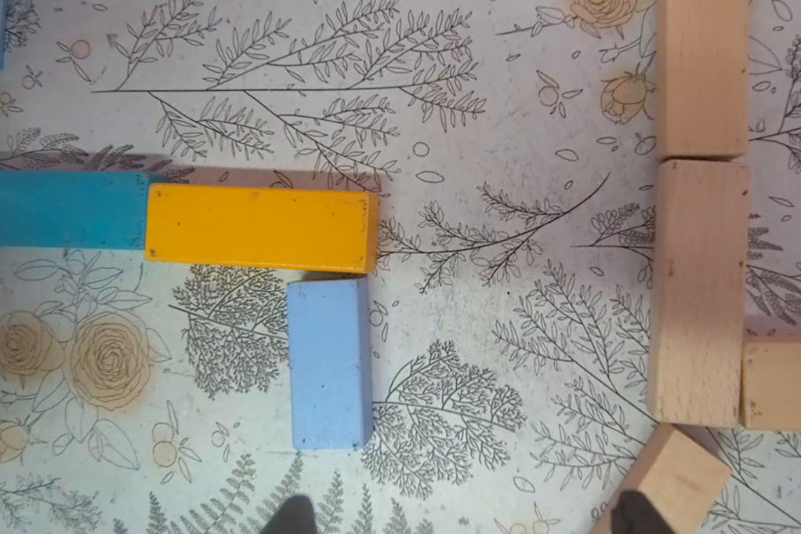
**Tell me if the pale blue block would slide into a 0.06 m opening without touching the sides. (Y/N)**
Y.

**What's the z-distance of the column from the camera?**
About 0.194 m.

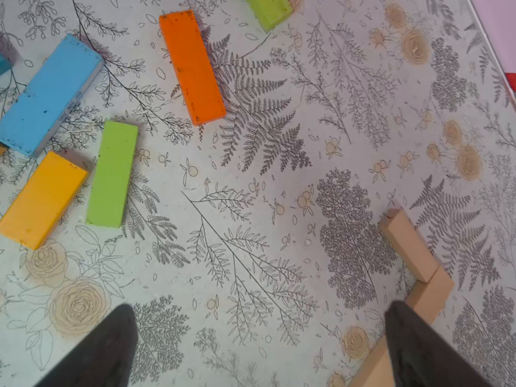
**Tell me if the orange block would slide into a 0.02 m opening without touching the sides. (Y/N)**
N.

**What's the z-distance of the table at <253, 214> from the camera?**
About 0.277 m.

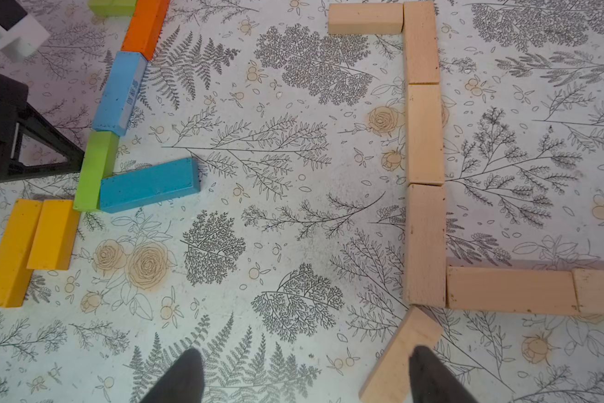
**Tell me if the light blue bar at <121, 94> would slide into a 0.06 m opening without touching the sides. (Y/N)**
Y.

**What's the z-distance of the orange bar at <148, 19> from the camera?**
About 0.344 m.

